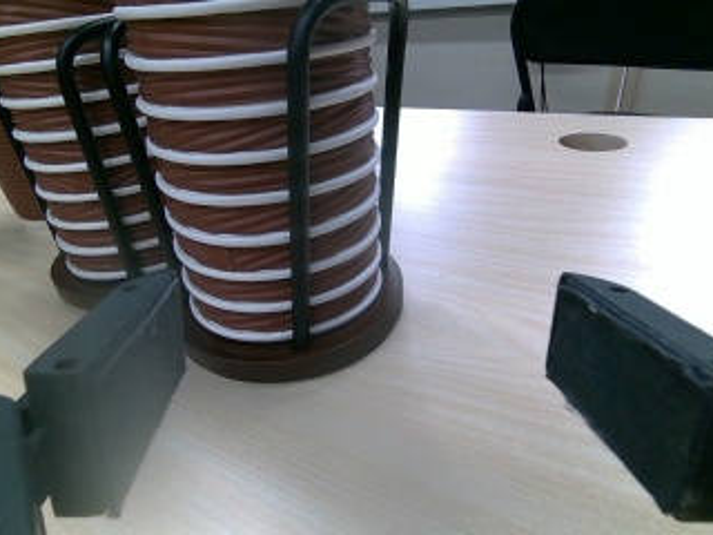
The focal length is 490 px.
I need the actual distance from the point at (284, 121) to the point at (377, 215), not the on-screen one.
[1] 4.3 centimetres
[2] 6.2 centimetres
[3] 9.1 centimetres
[2] 6.2 centimetres

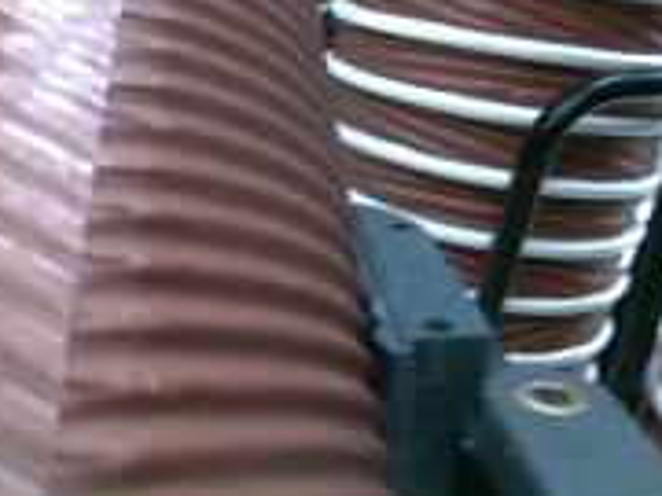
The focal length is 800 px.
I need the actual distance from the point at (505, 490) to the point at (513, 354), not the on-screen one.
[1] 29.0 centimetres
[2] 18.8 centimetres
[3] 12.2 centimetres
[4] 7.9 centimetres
[3] 12.2 centimetres

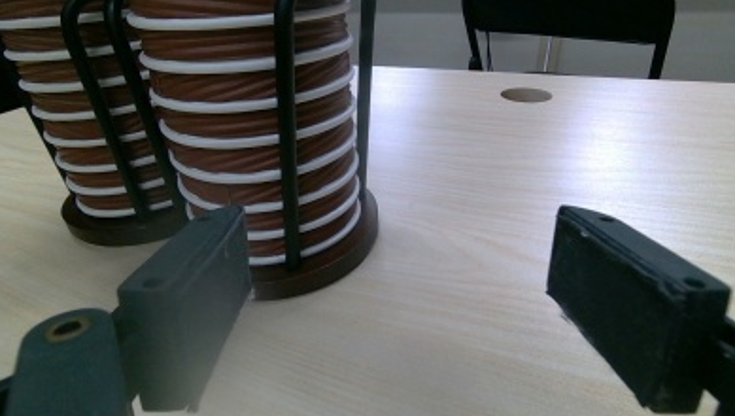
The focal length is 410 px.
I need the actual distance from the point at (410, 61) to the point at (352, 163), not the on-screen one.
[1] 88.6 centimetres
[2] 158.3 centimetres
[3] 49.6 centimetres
[2] 158.3 centimetres

